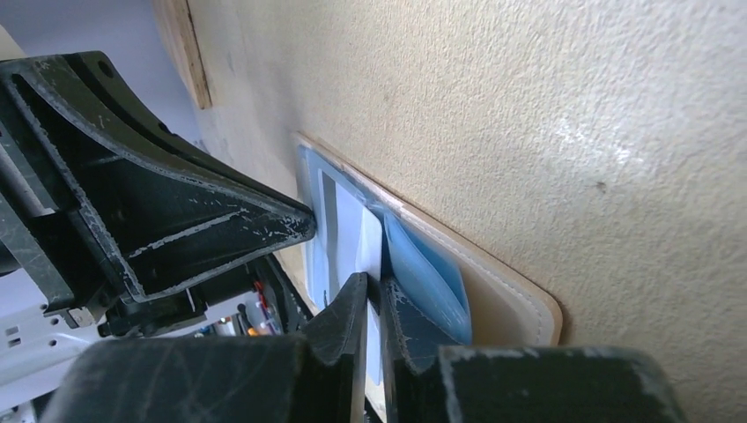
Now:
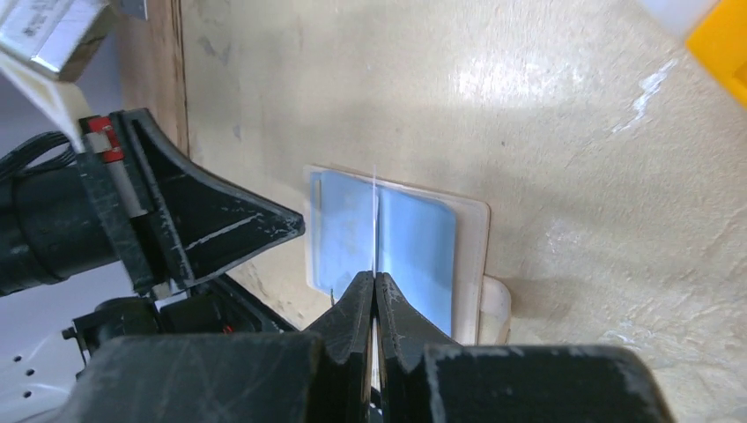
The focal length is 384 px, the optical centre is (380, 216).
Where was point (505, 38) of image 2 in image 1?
out of view
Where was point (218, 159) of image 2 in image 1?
[226, 96]
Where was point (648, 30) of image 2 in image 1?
out of view
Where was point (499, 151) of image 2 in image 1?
[588, 202]
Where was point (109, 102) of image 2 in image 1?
[142, 15]
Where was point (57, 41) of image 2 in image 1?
out of view
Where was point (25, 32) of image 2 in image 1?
out of view
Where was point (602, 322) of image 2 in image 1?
out of view
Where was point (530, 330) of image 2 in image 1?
out of view
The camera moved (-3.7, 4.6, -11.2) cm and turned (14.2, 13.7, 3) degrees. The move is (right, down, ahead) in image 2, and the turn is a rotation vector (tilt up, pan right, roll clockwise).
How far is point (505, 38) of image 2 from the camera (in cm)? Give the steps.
Same point in image 1: out of view, so can't triangulate
Estimated depth: about 17.2 cm
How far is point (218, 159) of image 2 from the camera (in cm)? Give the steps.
Same point in image 1: (226, 96)
Lens distortion: small
With the camera's turn undone = (226, 96) rotated by (-14.2, -13.7, -3) degrees = (112, 197)
Shift in x = 112 - 218 = -106 px
Pixels from centre = 112 - 380 = -268 px
Depth = (focal length * move right - pixels from centre * move ahead) / shift = (384 * (-3.7) - (-268) * (-11.2)) / (-106) = (-1420.8 - 3001.6) / (-106) = -4422.4 / (-106) = 41.7 cm
